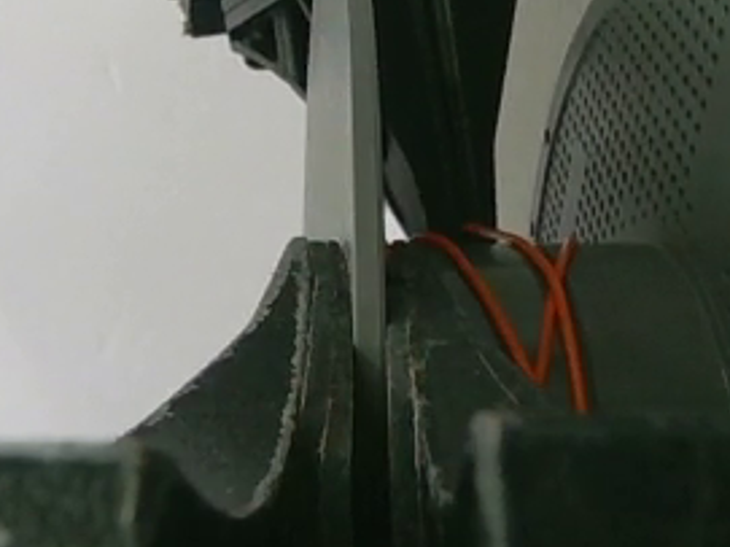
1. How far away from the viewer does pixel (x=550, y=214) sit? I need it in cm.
around 27.6 cm
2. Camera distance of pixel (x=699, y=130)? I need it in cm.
around 19.9 cm
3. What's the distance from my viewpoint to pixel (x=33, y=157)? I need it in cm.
around 65.9 cm
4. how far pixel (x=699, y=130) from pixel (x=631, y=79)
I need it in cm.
around 3.3 cm
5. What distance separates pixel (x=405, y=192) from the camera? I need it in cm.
around 25.9 cm
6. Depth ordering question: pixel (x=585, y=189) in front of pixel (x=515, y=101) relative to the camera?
yes
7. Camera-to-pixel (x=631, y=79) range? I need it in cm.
around 22.8 cm
